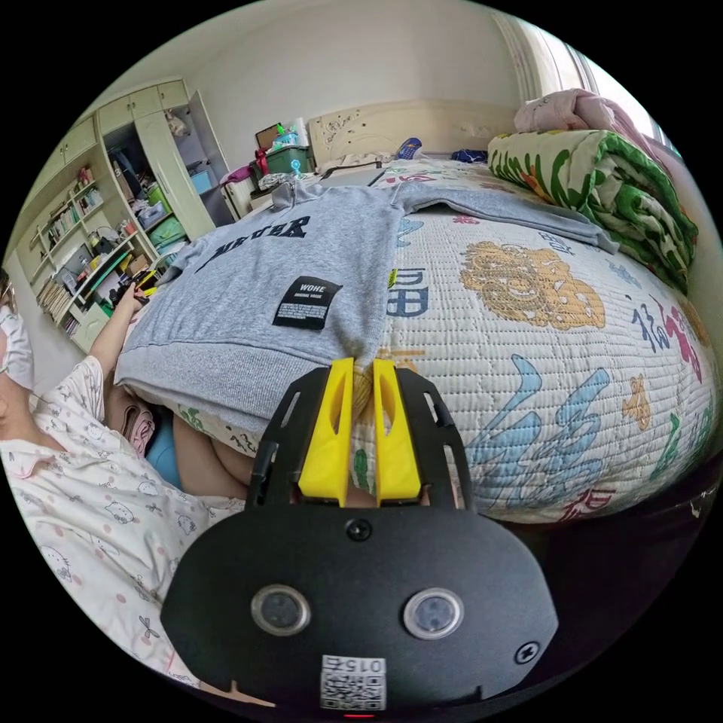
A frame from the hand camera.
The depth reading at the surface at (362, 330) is 8.9 in.
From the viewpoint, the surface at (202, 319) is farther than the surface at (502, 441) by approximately 5.1 in.
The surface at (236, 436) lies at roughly 11.5 in from the camera.
